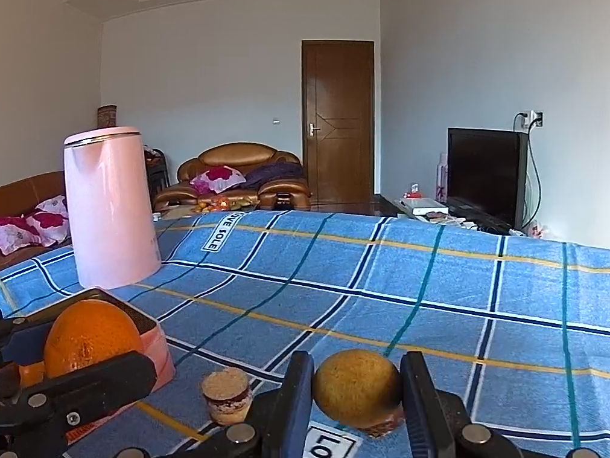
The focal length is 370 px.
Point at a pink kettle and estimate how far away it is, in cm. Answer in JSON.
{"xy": [106, 183], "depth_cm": 40.1}
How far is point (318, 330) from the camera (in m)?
0.344
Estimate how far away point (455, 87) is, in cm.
230.0
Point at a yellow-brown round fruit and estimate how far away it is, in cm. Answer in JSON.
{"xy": [357, 388], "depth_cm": 10.9}
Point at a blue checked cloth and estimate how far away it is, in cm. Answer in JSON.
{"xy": [559, 345], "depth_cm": 30.6}
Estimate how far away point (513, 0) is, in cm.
144.5
